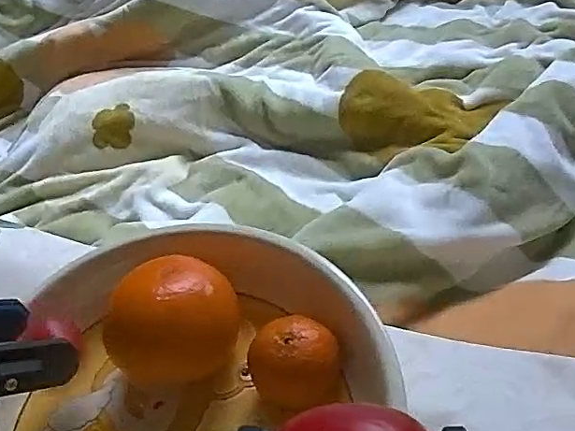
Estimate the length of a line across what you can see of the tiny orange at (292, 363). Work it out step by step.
True size ~ 3.5 cm
Opposite edges: (248, 363), (340, 363)
Size in the image = 340 - 248 = 92 px
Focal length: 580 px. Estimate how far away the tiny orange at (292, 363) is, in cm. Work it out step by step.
Depth = focal length * true size / size in the image = 580 * 3.5 / 92 = 22.1 cm
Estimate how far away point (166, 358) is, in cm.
21.5
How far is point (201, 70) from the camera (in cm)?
69.7
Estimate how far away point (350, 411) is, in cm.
10.9
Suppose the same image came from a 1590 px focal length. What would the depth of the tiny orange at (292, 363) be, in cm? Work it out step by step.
Depth = focal length * true size / size in the image = 1590 * 3.5 / 92 = 60.5 cm
